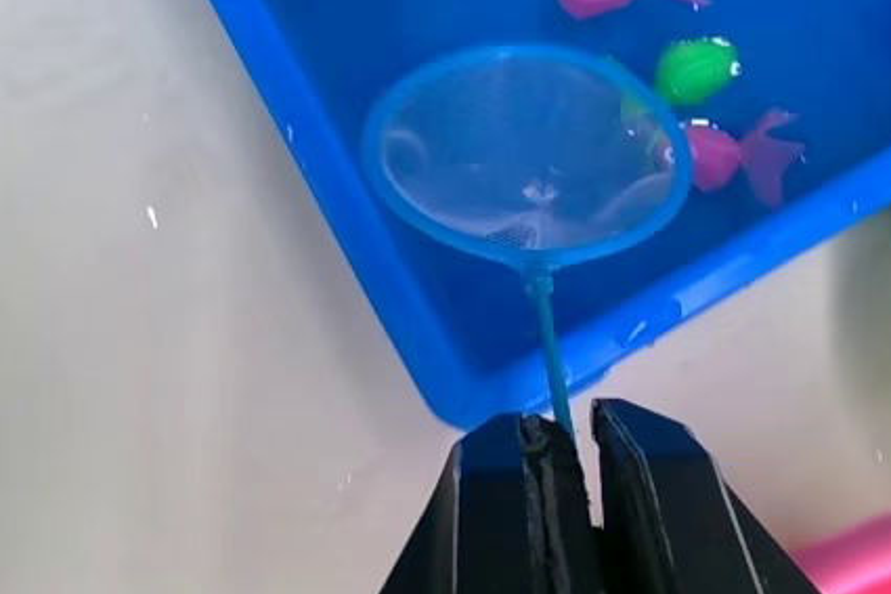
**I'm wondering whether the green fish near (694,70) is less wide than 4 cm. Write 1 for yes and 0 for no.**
1

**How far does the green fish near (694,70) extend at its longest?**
About 2.6 cm.

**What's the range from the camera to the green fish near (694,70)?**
About 23.3 cm.

